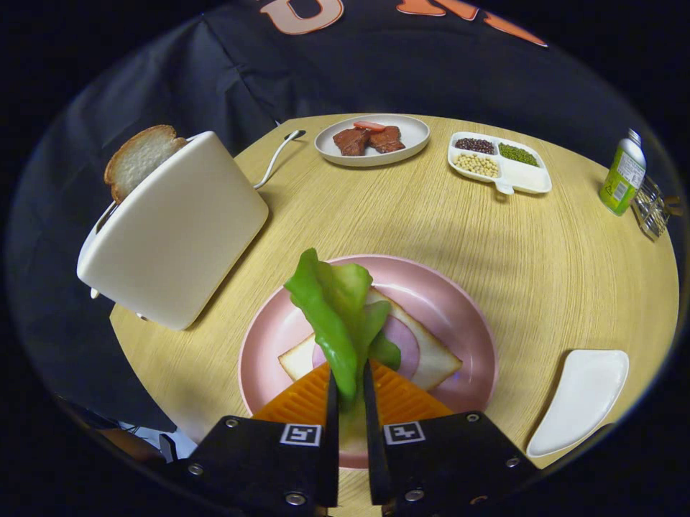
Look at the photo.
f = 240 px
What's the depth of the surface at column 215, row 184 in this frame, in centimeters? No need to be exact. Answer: ~21 cm
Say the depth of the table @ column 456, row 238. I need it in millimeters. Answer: ~230 mm
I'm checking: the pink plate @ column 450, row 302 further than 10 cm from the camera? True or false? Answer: true
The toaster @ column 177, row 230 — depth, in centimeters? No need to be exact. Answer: ~19 cm
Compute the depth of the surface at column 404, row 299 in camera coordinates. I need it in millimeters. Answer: ~191 mm
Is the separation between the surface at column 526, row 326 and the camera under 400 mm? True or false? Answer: true
